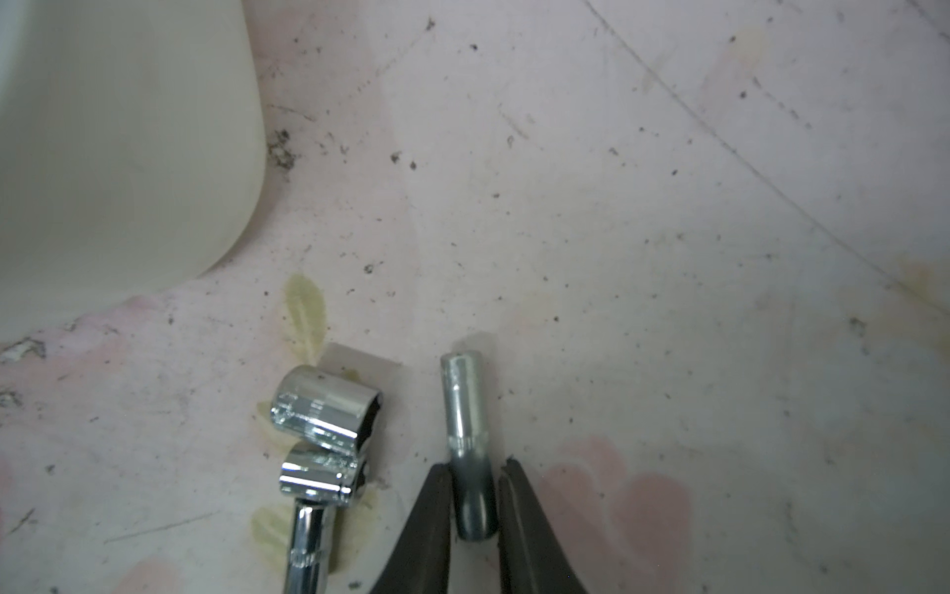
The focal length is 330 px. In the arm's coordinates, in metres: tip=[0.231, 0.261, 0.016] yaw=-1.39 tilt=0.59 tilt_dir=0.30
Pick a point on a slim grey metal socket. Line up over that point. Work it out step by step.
Slim grey metal socket: at (465, 406)
Where the gripper would land: (472, 481)
Gap right in the image ≈ -0.001 m
Gap up in the image ≈ 0.021 m
Image right, in the arm's axes = (cos(yaw), sin(yaw)) = (cos(-1.39), sin(-1.39)) = (0.180, -0.984)
Image up, in the arm's axes = (-sin(yaw), cos(yaw)) = (0.984, 0.180)
Move = gap right * image right + gap up * image up = -0.001 * (0.180, -0.984) + 0.021 * (0.984, 0.180) = (0.020, 0.005) m
Goal = tip + move = (0.231, 0.261) + (0.020, 0.005) = (0.251, 0.266) m
Distance to move = sqrt(0.020^2 + 0.005^2) = 0.021 m
Lined up already (within 0.02 m)? 0.021 >= 0.02, so no
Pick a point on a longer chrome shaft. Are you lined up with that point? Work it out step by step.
Longer chrome shaft: at (308, 550)
Where the gripper would land: (472, 481)
Gap right in the image ≈ -0.045 m
Gap up in the image ≈ -0.016 m
Image right, in the arm's axes = (cos(yaw), sin(yaw)) = (cos(-1.39), sin(-1.39)) = (0.180, -0.984)
Image up, in the arm's axes = (-sin(yaw), cos(yaw)) = (0.984, 0.180)
Move = gap right * image right + gap up * image up = -0.045 * (0.180, -0.984) + (-0.016) * (0.984, 0.180) = (-0.024, 0.041) m
Goal = tip + move = (0.231, 0.261) + (-0.024, 0.041) = (0.207, 0.302) m
Distance to move = sqrt((-0.024)^2 + 0.041^2) = 0.048 m
Lined up (within 0.02 m)? 0.048 >= 0.02, so no
